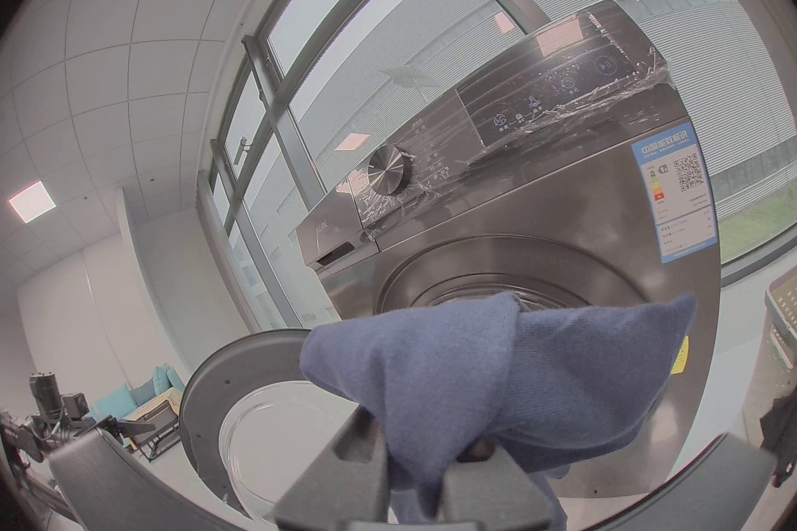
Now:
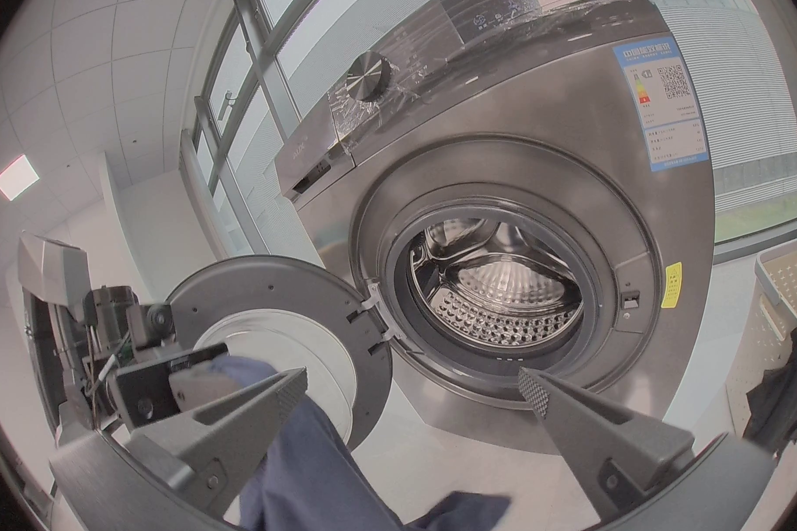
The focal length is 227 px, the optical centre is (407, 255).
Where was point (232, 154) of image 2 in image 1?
[247, 195]
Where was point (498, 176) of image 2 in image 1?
[517, 269]
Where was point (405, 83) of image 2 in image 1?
[427, 182]
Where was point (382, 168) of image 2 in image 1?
[406, 255]
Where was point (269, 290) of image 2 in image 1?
[295, 364]
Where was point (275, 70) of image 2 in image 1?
[287, 118]
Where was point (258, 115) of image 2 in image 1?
[271, 159]
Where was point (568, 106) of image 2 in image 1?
[584, 208]
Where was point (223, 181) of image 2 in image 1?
[238, 221]
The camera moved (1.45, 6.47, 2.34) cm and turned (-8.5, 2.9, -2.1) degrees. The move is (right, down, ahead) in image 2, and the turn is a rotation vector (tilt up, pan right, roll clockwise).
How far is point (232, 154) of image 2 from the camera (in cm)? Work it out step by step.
In image 1: (247, 195)
Lens distortion: too large to triangulate
Depth by eye ~ 199.7 cm
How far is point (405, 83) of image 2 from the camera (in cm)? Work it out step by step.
In image 1: (427, 182)
Lens distortion: too large to triangulate
Depth by eye ~ 19.8 cm
